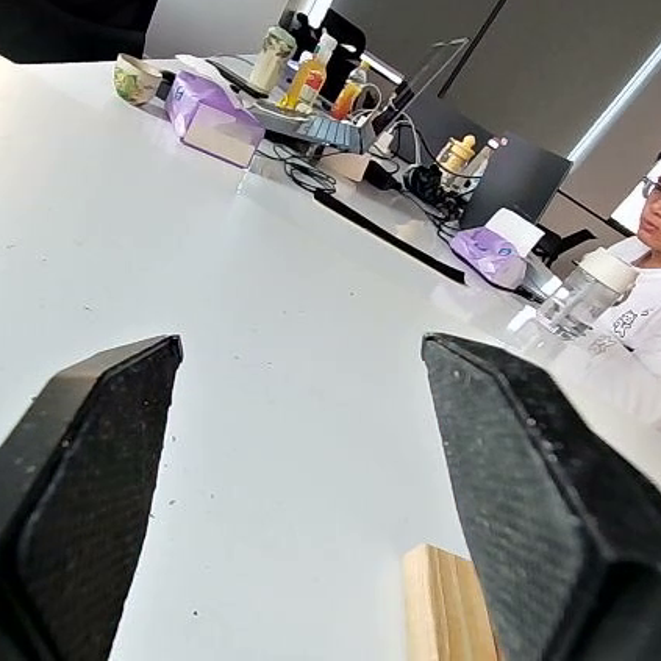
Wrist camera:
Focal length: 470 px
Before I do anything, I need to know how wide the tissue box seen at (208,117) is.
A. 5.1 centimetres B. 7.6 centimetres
B
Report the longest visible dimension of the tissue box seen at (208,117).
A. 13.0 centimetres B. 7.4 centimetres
A
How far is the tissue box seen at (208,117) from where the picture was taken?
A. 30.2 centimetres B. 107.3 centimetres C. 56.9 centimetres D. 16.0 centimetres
C
